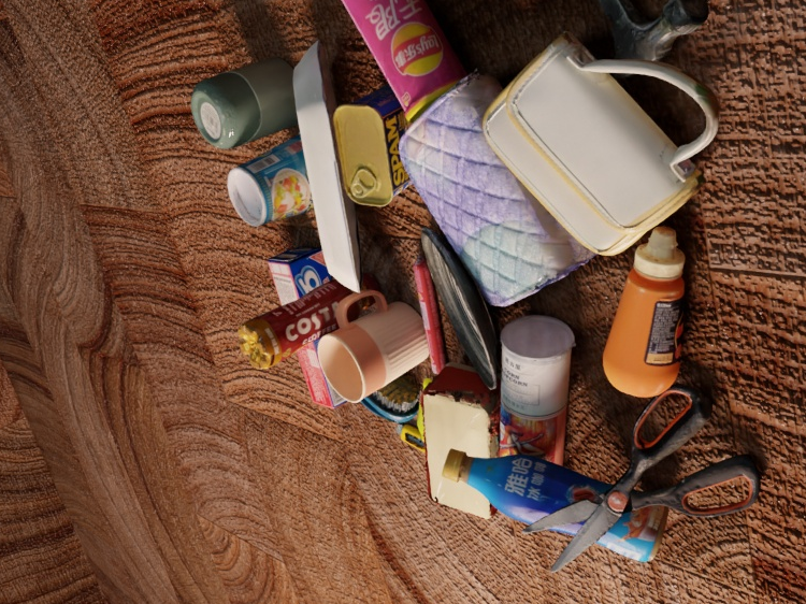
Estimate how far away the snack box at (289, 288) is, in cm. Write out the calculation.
Endpoints: (291, 249), (340, 406)
Real size ≈ 21.1 cm
Size in the image = √((340 − 291)² + (406 − 249)²) = 164 px
Focal length ≈ 990 px
Distance = focal length × real size / size in the image = 990 × 21.1 / 164 = 127.4 cm
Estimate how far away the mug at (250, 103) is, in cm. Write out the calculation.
Endpoints: (194, 121), (293, 89)
Real size ≈ 12.0 cm
Size in the image = √((293 − 194)² + (121 − 89)²) = 104 px
Distance = focal length × real size / size in the image = 990 × 12.0 / 104 = 114.2 cm
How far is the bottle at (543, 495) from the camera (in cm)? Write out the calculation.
Endpoints: (468, 469), (661, 534)
Real size ≈ 19.8 cm
Size in the image = √((661 − 468)² + (534 − 469)²) = 204 px
Distance = focal length × real size / size in the image = 990 × 19.8 / 204 = 96.1 cm
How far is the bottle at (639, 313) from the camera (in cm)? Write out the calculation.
Endpoints: (655, 227), (642, 398)
Real size ≈ 14.5 cm
Size in the image = √((655 − 642)² + (398 − 227)²) = 171 px
Distance = focal length × real size / size in the image = 990 × 14.5 / 171 = 83.9 cm
